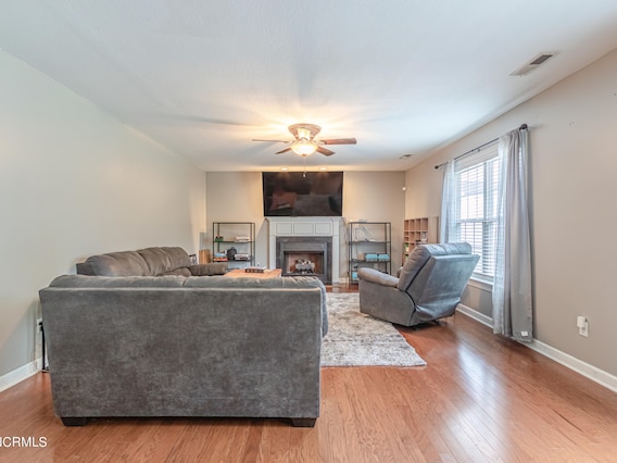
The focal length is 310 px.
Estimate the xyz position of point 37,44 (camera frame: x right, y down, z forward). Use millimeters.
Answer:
(-1991, -1375, 2181)

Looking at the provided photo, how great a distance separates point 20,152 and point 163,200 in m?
2.52

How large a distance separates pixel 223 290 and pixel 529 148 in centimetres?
338

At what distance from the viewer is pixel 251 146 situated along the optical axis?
4.89 metres

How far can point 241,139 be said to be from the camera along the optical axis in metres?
4.53

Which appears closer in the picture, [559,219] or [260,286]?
[260,286]

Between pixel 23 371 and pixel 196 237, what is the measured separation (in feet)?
13.8

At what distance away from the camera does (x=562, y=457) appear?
1676 millimetres

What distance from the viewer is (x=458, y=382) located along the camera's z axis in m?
2.50

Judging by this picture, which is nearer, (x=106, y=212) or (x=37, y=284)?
(x=37, y=284)

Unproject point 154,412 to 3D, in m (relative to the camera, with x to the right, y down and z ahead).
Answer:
(-0.94, 1.10, 1.84)

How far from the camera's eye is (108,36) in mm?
2100

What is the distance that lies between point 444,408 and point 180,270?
12.9 ft

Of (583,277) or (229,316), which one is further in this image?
(583,277)

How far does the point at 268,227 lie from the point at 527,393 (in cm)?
558

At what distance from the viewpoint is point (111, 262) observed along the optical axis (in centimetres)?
301

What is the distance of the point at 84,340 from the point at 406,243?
6.18 m

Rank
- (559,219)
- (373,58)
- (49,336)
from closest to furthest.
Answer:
(49,336) → (373,58) → (559,219)

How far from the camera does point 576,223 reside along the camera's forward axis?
9.00 ft

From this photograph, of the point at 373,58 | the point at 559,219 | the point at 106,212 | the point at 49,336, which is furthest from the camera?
the point at 106,212

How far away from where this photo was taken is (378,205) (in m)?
7.21

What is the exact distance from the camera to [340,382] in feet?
8.06

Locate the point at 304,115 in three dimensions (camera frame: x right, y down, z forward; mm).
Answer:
(-52, -1369, 3635)
